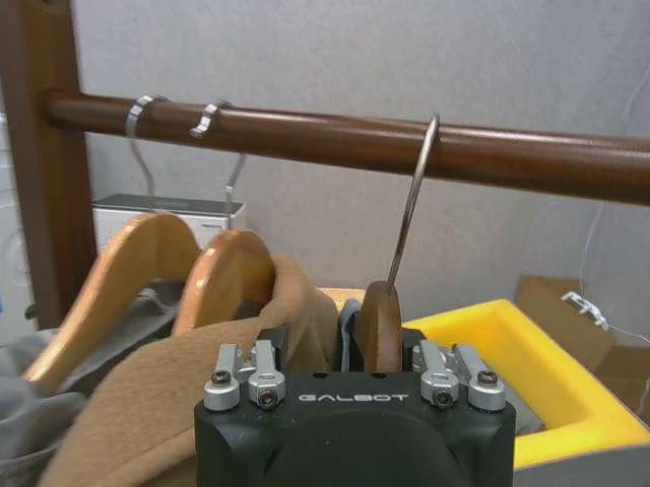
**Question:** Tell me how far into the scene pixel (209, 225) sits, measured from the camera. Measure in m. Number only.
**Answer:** 1.40

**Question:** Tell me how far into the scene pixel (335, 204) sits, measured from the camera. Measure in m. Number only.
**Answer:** 1.78

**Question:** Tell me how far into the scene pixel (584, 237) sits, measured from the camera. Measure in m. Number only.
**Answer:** 1.83

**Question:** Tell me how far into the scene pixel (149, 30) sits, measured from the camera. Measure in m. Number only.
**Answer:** 1.57

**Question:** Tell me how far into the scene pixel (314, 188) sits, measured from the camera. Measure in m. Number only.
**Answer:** 1.76

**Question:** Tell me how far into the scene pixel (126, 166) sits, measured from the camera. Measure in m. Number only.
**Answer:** 1.74

